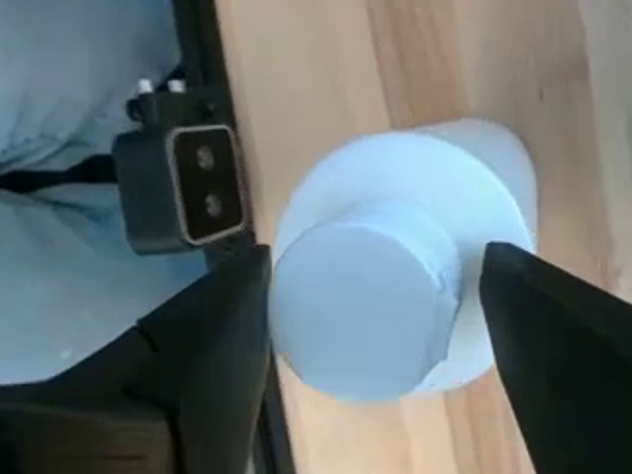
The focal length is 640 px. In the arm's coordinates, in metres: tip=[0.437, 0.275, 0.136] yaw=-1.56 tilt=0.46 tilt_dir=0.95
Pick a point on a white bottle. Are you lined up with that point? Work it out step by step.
White bottle: at (396, 281)
Spot straight below the gripper: (394, 277)
Error right in the picture ≈ 0.005 m
Error up in the picture ≈ 0.003 m
Picture right, in the arm's axes = (cos(yaw), sin(yaw)) = (cos(-1.56), sin(-1.56)) = (0.011, -1.000)
Picture up, in the arm's axes = (-sin(yaw), cos(yaw)) = (1.000, 0.011)
Move = error right × picture right + error up × picture up = 0.005 × (0.011, -1.000) + 0.003 × (1.000, 0.011) = (0.003, -0.005) m
New position = tip + move = (0.437, 0.275) + (0.003, -0.005) = (0.440, 0.270) m
Length of the move = √(0.003² + (-0.005)²) = 0.006 m
Lined up (within 0.02 m)? 0.006 < 0.02, so yes
